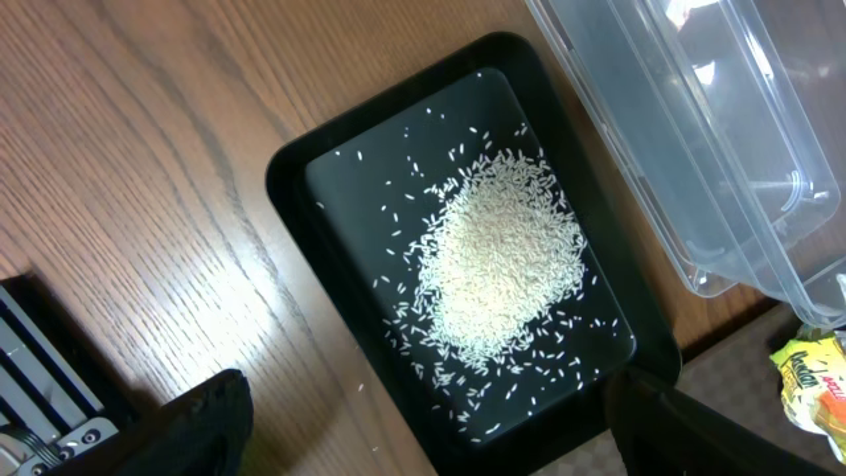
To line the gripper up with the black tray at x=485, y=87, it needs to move 4 cm to the right.
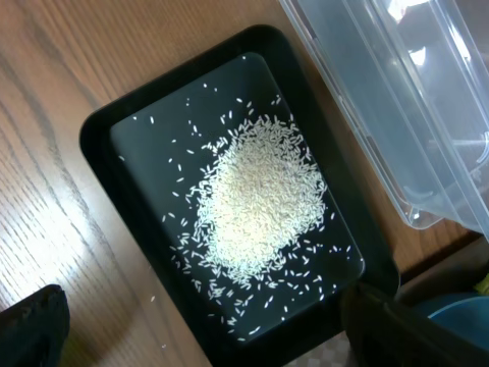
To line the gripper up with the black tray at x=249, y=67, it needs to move 4 cm to the right.
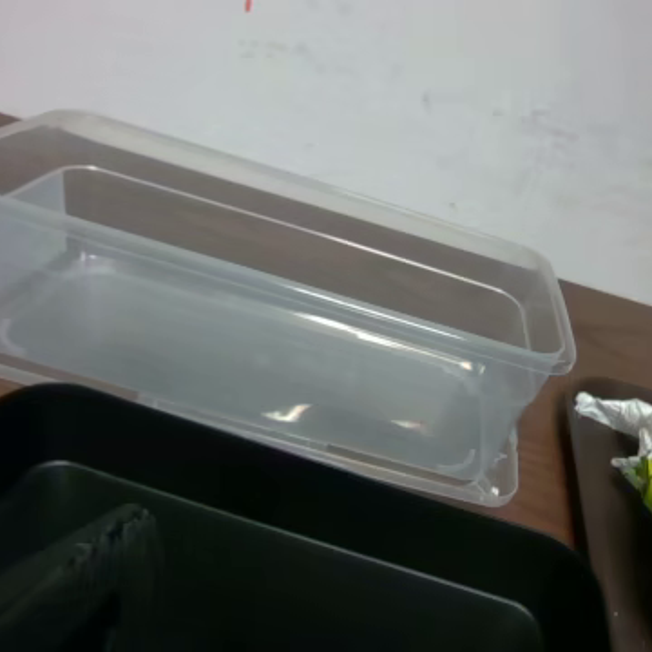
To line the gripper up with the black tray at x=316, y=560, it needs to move 4 cm to the left.
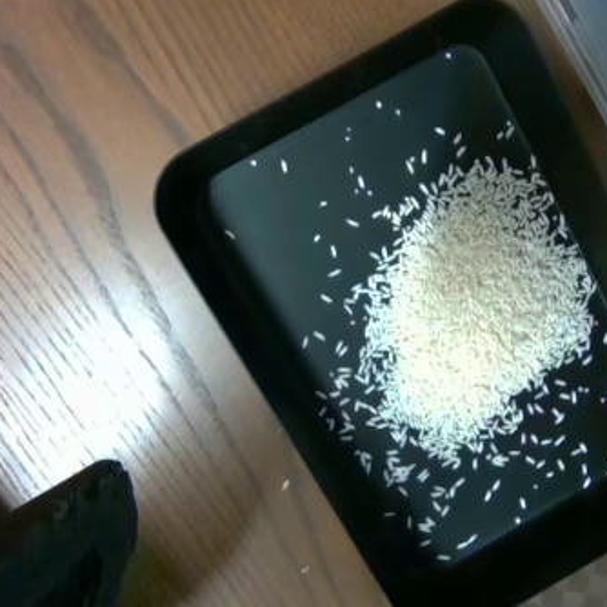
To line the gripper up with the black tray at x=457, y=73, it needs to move 4 cm to the right.
